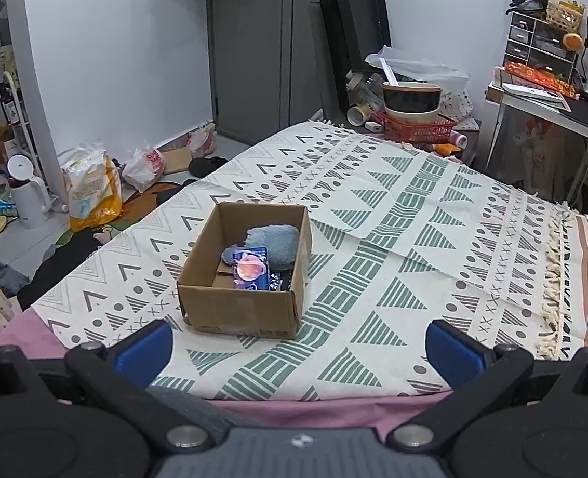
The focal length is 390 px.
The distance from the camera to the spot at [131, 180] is 156.2 centimetres.
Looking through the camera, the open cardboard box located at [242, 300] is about 48.0 centimetres away.
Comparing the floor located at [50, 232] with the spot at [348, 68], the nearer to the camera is the spot at [348, 68].
